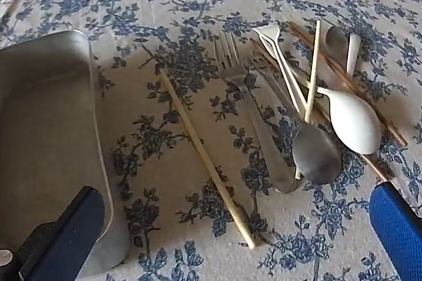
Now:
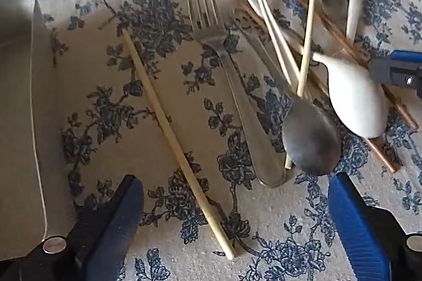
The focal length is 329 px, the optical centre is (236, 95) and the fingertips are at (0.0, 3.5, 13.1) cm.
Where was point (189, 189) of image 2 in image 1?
[218, 195]
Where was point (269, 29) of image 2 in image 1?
[281, 68]
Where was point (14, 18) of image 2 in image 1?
[67, 56]
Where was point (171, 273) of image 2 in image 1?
[204, 260]
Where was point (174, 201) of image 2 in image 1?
[206, 204]
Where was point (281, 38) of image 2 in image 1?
[291, 75]
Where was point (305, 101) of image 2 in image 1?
[311, 125]
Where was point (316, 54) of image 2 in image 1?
[320, 88]
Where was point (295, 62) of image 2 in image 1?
[303, 95]
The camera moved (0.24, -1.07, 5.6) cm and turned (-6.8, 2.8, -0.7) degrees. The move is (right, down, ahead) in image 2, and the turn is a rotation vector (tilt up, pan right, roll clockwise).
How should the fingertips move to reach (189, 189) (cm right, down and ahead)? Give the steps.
Match in image 1: (218, 195)
Lens distortion: small
Corrected for the turn = (218, 195) rotated by (6.8, -2.8, 0.7) degrees = (202, 154)
Shift in y = 154 - 189 = -35 px
Pixels from centre = 154 - 95 = 59 px
Depth = (focal length * move down - pixels from centre * move ahead) / shift = (329 * (-1.07) - 59 * 5.6) / (-35) = (-352.03 - 330.4) / (-35) = -682.43 / (-35) = 19.5 cm
Right of the camera: about -3.0 cm
Down from the camera: about 5.8 cm
From the fingertips = (right, down, depth) - fingertips = (-3.0, 5.8, 19.5) - (0.0, 3.5, 13.1) = (-3.0, 2.3, 6.4) cm
If I closed now, would that point be between the fingertips? no
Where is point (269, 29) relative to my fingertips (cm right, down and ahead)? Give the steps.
Match in image 1: (281, 68)
Lens distortion: small
Corrected for the turn = (281, 68) rotated by (6.8, -2.8, 0.7) degrees = (266, 29)
Shift in x = 266 - 269 = -3 px, too small to triangulate
Depth: about 27.2 cm
Right of the camera = (x - centre x) * depth / focal length = (269 - 236) * 27.2 / 329 = 2.7 cm
Down from the camera = (y - centre y) * depth / focal length = (29 - 95) * 27.2 / 329 = -5.5 cm
From the fingertips = (right, down, depth) - fingertips = (2.7, -5.5, 27.2) - (0.0, 3.5, 13.1) = (2.7, -9.0, 14.1) cm
If I closed now, would that point be between the fingertips? no
